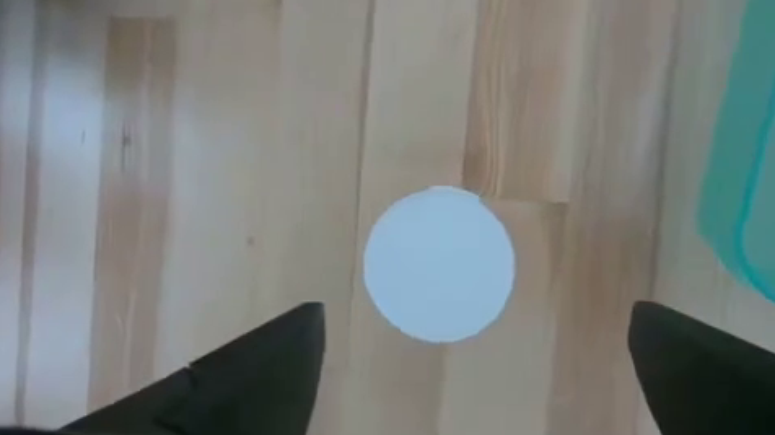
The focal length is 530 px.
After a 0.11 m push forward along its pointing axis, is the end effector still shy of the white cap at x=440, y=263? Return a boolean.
False
